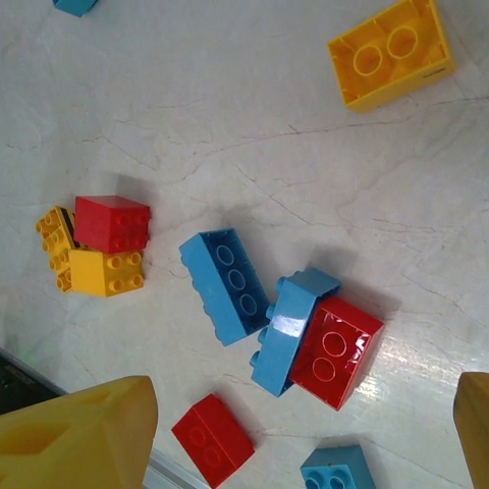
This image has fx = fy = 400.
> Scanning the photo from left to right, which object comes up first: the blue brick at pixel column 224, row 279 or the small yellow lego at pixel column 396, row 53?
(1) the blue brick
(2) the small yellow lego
1
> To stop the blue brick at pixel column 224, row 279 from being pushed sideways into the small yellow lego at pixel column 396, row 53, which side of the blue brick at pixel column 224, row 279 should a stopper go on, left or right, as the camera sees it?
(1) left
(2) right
2
